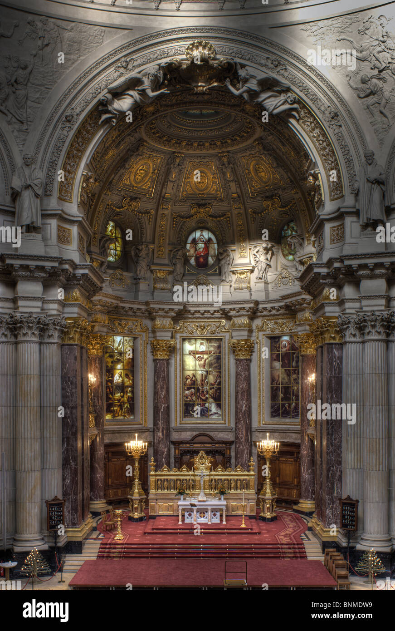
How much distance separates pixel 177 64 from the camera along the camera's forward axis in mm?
23250

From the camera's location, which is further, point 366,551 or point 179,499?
point 179,499

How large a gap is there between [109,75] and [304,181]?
9.24m

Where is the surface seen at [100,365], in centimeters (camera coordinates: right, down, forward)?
(-439, 228, 2838)

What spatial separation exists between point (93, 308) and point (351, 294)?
38.7 feet

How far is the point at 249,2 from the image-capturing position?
76.8 feet

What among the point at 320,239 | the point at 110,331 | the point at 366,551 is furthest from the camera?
the point at 110,331

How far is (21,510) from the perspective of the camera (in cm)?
2069

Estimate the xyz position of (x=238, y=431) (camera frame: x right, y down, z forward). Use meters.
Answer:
(1.99, 5.57, 30.14)

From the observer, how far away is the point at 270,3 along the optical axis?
2320 centimetres

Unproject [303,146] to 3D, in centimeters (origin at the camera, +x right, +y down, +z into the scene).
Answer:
(408, -652, 2412)

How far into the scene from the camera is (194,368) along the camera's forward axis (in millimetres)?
32062

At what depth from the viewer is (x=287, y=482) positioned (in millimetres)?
28797

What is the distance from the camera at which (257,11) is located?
917 inches

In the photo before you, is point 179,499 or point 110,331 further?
point 110,331

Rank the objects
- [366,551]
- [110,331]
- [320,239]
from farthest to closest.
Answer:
[110,331]
[320,239]
[366,551]

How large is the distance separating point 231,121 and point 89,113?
24.0 feet

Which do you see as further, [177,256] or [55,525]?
[177,256]

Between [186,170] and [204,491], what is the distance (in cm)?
1534

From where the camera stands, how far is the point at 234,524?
24.3m

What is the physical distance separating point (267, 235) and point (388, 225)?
34.0ft

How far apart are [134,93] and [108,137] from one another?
208cm

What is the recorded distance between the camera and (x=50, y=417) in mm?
21562
